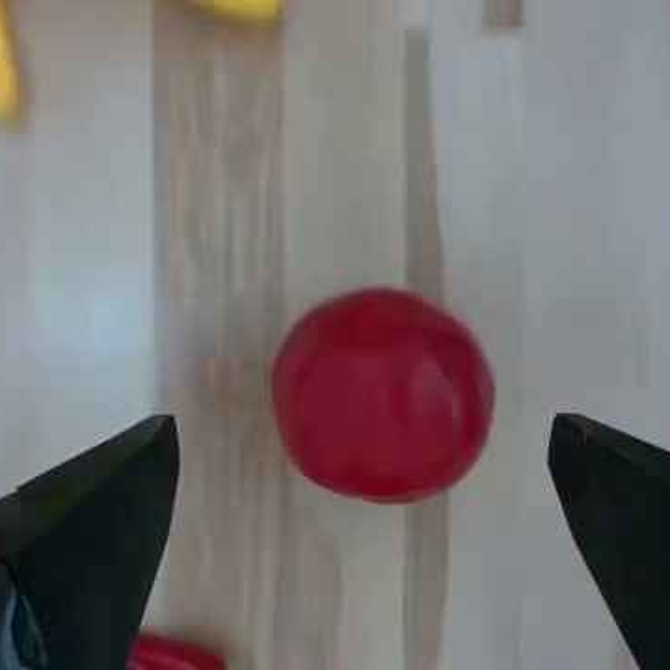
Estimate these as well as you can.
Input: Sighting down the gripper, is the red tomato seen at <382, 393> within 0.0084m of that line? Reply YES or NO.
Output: NO
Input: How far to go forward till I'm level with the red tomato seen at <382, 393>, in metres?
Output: 0.058m
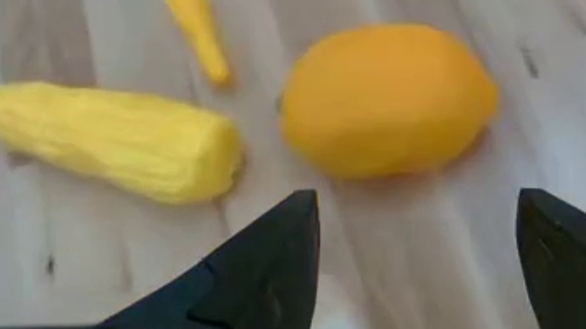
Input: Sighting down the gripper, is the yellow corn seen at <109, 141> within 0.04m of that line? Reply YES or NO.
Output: NO
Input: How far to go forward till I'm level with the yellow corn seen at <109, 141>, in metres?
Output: 0.089m
